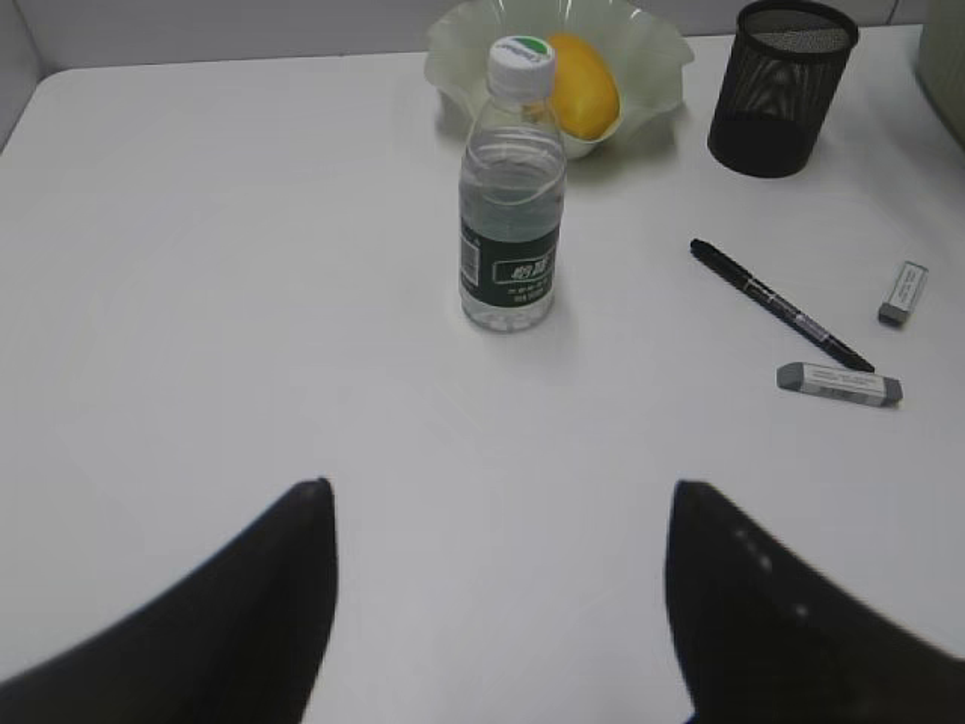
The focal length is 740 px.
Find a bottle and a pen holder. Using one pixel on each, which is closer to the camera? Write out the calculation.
Bottle: pixel (514, 162), depth ≈ 37.4 cm
Pen holder: pixel (786, 91), depth ≈ 51.3 cm
Comparison: 37.4 < 51.3
Closer to the camera: bottle
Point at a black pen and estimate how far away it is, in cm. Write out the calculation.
Location: (718, 263)
Opposite edges: (692, 243), (867, 371)
Apparent size = √((867 - 692)² + (371 - 243)²) = 217 px
Physical size ≈ 13.6 cm
Distance = focal length · physical size / apparent size = 740 · 13.6 / 217 = 46.4 cm
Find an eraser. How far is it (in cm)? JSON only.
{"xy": [836, 383], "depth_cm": 42.8}
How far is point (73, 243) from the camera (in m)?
0.508
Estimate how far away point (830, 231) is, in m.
0.528
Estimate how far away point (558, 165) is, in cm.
38.4
